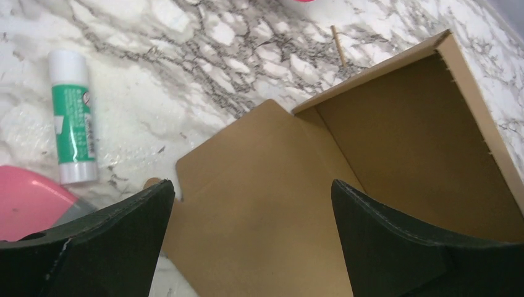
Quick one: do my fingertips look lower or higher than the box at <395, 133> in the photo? lower
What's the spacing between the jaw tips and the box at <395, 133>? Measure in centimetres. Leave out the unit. 13.5
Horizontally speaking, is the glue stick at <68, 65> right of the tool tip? nope
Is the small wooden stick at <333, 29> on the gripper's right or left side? right
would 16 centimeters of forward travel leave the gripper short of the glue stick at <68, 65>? nope
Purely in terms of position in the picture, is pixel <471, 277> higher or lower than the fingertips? lower
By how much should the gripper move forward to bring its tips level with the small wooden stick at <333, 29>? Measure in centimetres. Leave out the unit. 22.1
